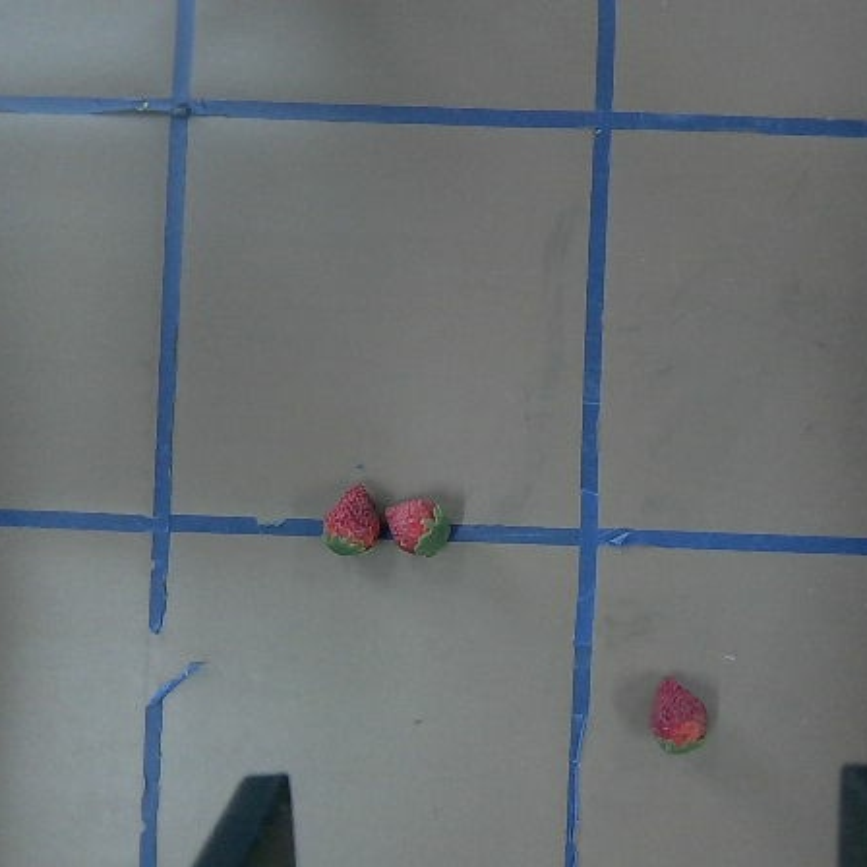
Q: Find the distance between the strawberry at (349, 527) and the camera. Measure in centimetres. Roughly is fine.
A: approx. 48 cm
Q: Left or right: which way must the jaws travel to line up with the strawberry at (349, 527)?
A: left
